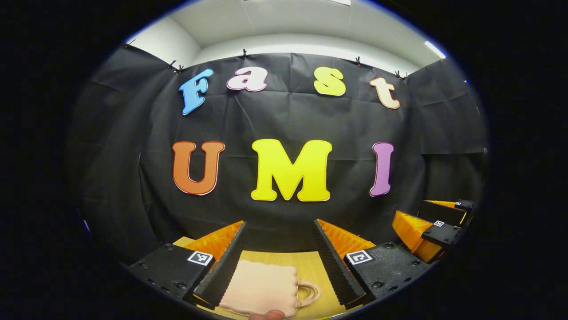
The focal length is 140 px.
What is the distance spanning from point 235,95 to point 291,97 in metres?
0.280

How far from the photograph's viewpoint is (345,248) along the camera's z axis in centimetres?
7.6

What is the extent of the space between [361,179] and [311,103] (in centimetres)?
46.4

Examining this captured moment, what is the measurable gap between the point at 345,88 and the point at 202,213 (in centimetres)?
103.5

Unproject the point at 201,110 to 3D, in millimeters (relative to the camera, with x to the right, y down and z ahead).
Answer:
(-420, -299, 592)

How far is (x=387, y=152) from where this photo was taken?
1.894ft

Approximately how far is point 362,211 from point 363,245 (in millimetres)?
613

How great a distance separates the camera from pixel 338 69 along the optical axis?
0.631 metres

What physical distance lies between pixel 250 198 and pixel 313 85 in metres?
0.686

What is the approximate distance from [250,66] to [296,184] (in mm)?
766

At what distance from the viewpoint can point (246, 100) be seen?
59.8cm

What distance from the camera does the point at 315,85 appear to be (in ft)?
2.008

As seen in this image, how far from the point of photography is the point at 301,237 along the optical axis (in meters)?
0.544

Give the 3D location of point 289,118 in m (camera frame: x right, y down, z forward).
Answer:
(0.028, -0.213, 0.591)

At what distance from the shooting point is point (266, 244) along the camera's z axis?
543 millimetres

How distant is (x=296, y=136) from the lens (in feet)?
1.909

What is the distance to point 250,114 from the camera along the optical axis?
59.1cm

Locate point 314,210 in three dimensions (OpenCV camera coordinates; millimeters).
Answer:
(134, 232, 553)
